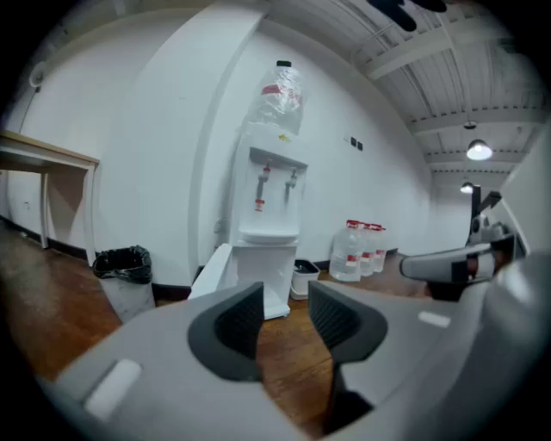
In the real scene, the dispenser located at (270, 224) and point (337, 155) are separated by 100 centimetres, point to point.
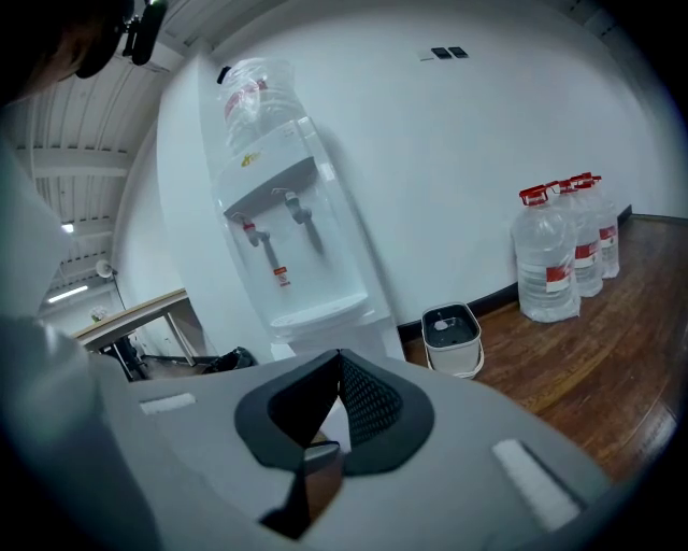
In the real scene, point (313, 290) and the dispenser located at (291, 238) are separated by 12 centimetres, point to point.
